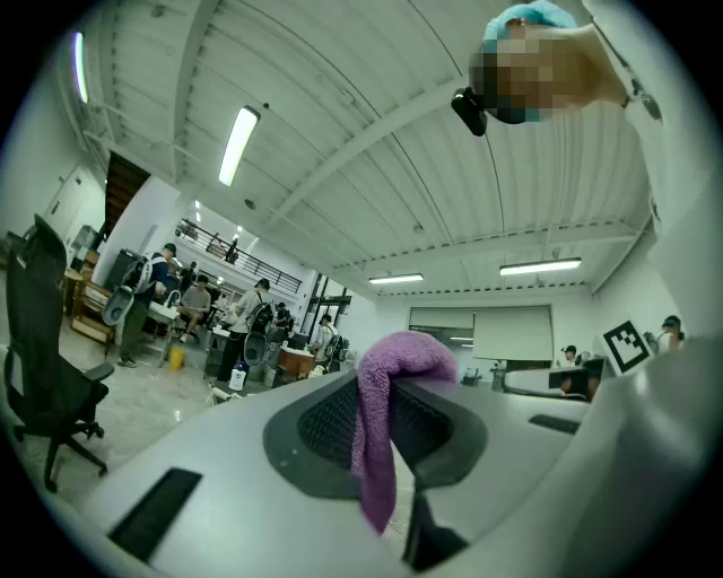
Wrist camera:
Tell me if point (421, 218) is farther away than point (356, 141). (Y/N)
Y
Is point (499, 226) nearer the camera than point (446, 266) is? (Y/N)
Y
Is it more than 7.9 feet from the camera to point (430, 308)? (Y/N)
Y
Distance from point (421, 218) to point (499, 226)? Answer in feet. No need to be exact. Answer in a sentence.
The vector from point (499, 226) to point (421, 218) has a length of 3 feet.
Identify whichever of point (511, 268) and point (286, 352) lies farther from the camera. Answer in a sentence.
Of point (511, 268) and point (286, 352), the one sitting further away is point (286, 352).
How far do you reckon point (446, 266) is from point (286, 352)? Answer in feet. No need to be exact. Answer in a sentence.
Point (446, 266) and point (286, 352) sit about 11 feet from each other.
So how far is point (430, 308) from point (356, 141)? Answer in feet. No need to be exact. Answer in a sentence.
The 3D distance between point (430, 308) and point (356, 141) comes to 14 feet.
